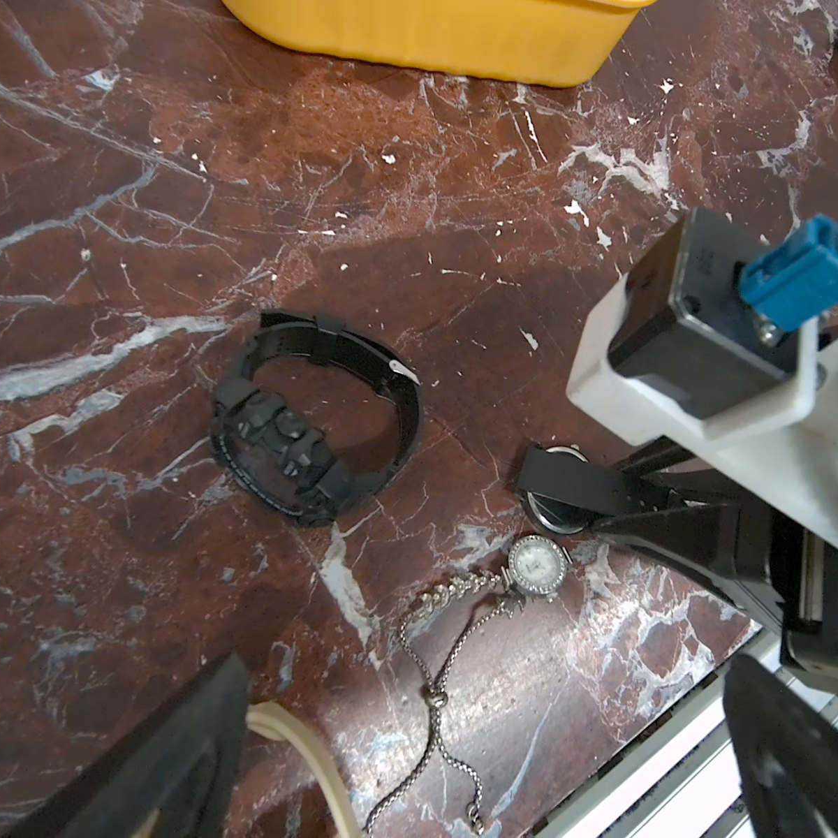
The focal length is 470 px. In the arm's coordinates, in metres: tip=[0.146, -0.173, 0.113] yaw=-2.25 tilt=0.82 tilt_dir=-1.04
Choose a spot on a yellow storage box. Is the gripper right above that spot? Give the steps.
Yellow storage box: pixel (536, 42)
Where the gripper would land: (398, 622)
Offset right in the image: about 0.052 m
Offset up in the image: about 0.271 m
Image right, in the arm's axes = (cos(yaw), sin(yaw)) = (cos(-2.25), sin(-2.25)) = (-0.628, -0.778)
Image up, in the arm's axes = (-sin(yaw), cos(yaw)) = (0.778, -0.628)
Move = offset right * image right + offset up * image up = 0.052 * (-0.628, -0.778) + 0.271 * (0.778, -0.628) = (0.178, -0.211) m
Goal = tip + move = (0.146, -0.173) + (0.178, -0.211) = (0.324, -0.384) m
Length of the move = sqrt(0.178^2 + (-0.211)^2) = 0.276 m
Lined up (within 0.02 m)? 0.276 >= 0.02, so no
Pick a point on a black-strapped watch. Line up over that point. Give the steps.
Black-strapped watch: pixel (271, 446)
Where the gripper would land: (398, 622)
Offset right in the image: about -0.050 m
Offset up in the image: about 0.054 m
Image right, in the arm's axes = (cos(yaw), sin(yaw)) = (cos(-2.25), sin(-2.25)) = (-0.628, -0.778)
Image up, in the arm's axes = (-sin(yaw), cos(yaw)) = (0.778, -0.628)
Move = offset right * image right + offset up * image up = -0.050 * (-0.628, -0.778) + 0.054 * (0.778, -0.628) = (0.073, 0.005) m
Goal = tip + move = (0.146, -0.173) + (0.073, 0.005) = (0.219, -0.168) m
Length of the move = sqrt(0.073^2 + 0.005^2) = 0.073 m
Already lined up (within 0.02 m)? 0.073 >= 0.02, so no
